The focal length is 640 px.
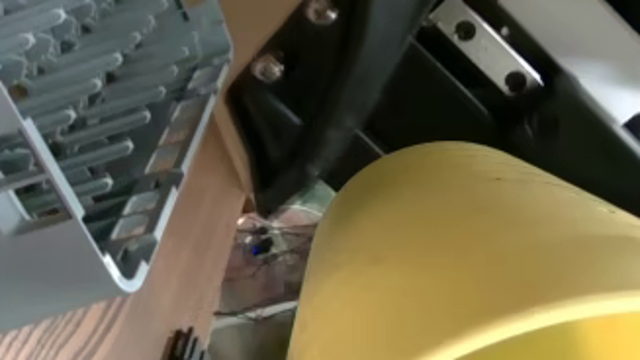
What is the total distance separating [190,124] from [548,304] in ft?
1.84

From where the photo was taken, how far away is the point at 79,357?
484mm

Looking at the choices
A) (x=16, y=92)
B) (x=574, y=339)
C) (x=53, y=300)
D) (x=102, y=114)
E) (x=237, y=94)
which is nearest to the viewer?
(x=574, y=339)

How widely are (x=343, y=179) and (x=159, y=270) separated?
0.51m

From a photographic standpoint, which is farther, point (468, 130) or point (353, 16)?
point (468, 130)

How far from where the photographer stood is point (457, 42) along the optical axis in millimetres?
177

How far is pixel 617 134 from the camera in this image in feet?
0.55

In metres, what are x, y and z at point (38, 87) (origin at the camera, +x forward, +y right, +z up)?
(0.492, -0.225, 0.074)

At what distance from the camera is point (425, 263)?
0.255 feet

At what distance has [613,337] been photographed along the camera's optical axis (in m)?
0.11

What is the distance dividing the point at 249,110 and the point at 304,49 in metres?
0.02

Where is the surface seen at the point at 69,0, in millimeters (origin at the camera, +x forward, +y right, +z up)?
(505, -206, 147)

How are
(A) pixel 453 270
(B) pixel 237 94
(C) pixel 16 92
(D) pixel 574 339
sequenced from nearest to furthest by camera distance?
(A) pixel 453 270 < (D) pixel 574 339 < (B) pixel 237 94 < (C) pixel 16 92

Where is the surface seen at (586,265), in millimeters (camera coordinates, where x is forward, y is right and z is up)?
(65, 26, -8)

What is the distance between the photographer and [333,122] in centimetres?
11.4

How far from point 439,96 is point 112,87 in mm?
458

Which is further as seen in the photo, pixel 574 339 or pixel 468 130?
pixel 468 130

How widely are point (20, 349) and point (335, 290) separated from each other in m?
0.41

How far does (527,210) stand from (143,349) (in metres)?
0.55

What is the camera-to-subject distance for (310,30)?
6.28 inches

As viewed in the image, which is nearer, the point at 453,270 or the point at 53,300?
the point at 453,270

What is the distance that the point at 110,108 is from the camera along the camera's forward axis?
0.54 m

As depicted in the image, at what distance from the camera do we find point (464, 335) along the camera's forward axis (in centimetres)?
6.0
